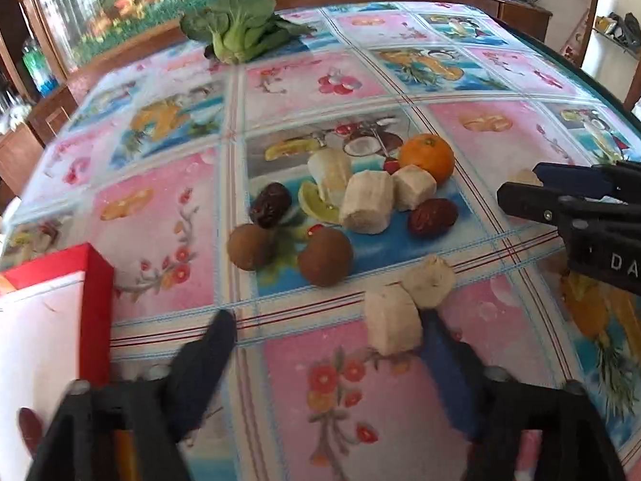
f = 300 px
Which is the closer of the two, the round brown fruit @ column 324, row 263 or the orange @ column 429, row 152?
The round brown fruit.
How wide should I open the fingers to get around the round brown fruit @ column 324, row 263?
Roughly 2.2 centimeters.
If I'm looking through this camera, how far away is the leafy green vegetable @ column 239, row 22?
Roughly 26.4 centimeters.
